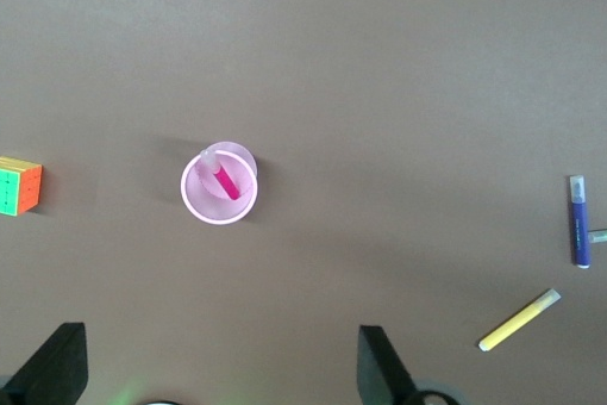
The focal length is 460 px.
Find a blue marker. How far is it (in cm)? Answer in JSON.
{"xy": [575, 180], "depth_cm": 60.8}
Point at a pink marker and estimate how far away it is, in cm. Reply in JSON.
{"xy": [210, 161], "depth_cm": 59.2}
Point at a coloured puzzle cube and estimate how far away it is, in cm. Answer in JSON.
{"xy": [6, 182], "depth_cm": 59.1}
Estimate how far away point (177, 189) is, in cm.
64.5
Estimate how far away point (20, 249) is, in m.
0.68
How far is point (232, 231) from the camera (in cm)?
65.3
